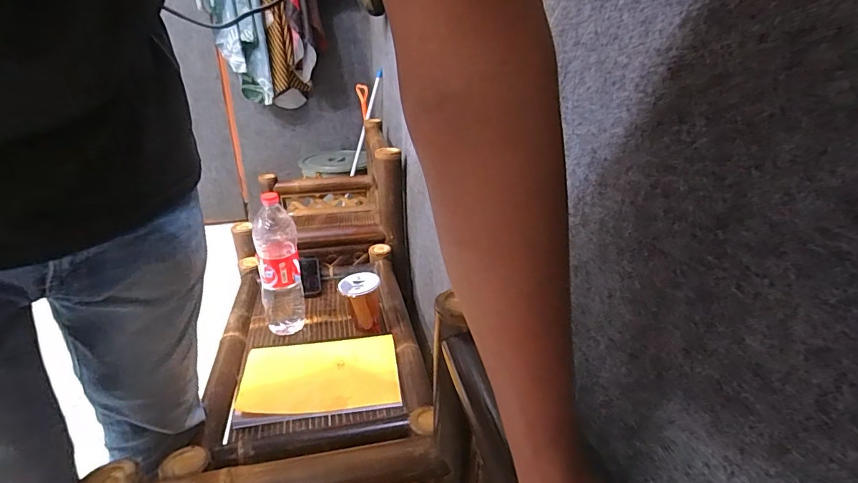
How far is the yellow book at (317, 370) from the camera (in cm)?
86.7
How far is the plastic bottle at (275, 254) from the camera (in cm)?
96.6
